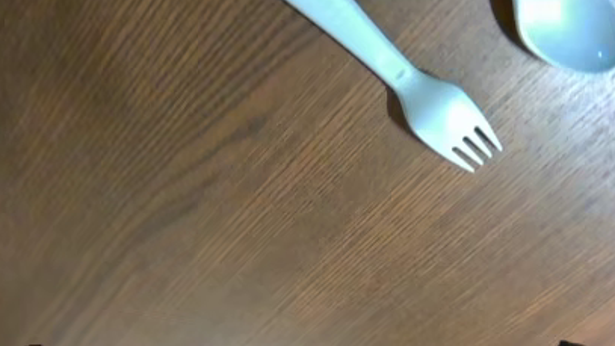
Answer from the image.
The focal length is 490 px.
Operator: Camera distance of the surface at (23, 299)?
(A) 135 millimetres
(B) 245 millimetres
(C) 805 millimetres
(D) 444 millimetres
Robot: (B)
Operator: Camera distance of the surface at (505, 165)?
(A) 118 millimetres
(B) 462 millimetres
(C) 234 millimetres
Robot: (C)
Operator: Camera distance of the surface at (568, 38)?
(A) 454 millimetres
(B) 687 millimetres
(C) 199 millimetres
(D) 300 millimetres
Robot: (C)
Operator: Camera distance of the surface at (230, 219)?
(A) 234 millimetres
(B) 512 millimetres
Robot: (A)
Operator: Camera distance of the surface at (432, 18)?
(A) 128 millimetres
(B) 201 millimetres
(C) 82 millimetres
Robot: (B)
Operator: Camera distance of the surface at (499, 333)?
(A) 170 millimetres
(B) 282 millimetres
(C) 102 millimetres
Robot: (B)
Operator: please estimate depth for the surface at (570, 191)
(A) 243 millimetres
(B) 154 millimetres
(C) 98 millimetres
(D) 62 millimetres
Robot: (A)
